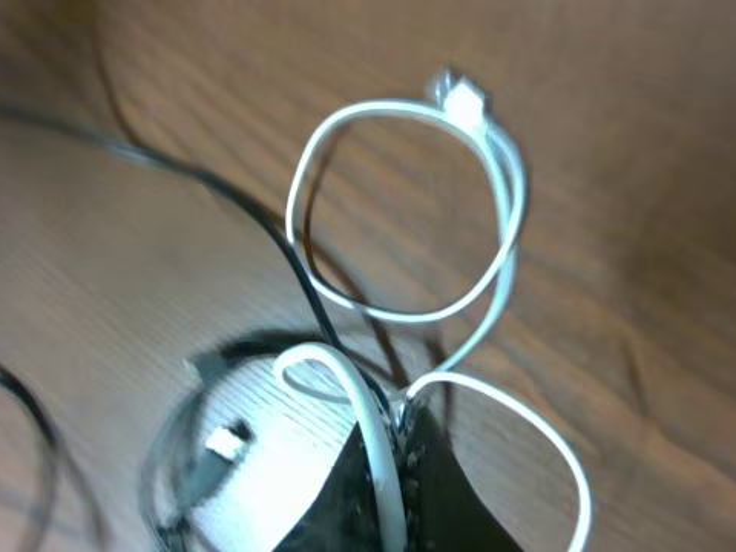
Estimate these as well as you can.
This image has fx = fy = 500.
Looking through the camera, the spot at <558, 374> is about 19.4 centimeters away.
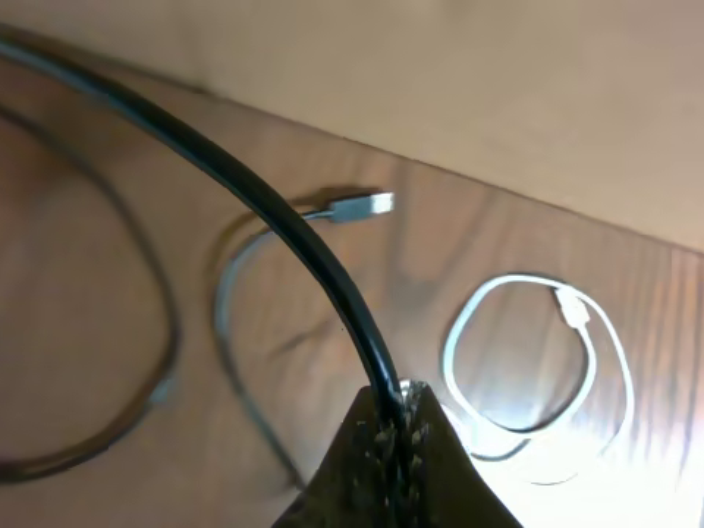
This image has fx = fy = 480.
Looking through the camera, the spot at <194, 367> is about 27.5 centimeters away.
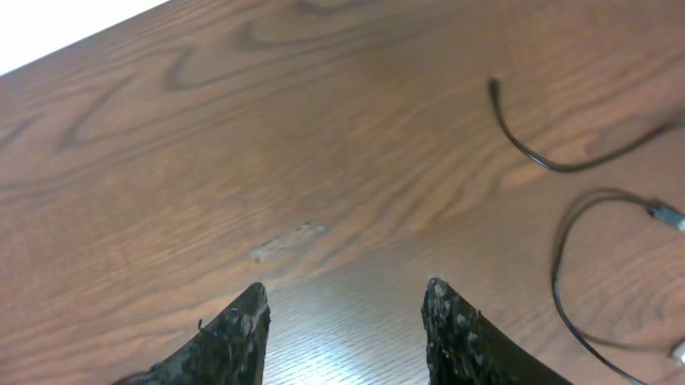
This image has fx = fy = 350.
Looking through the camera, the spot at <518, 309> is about 35.3 centimeters away.
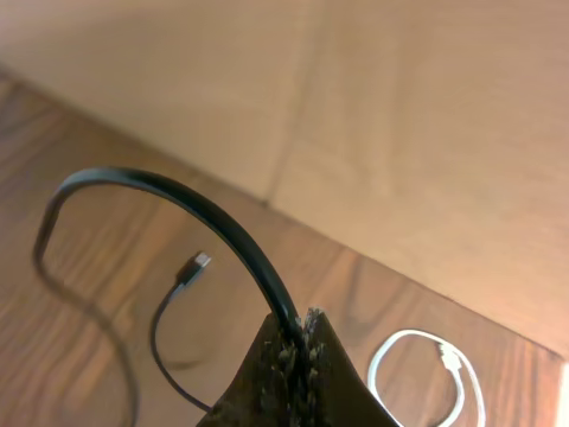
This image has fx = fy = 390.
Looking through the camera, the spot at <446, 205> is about 30.4 centimeters away.
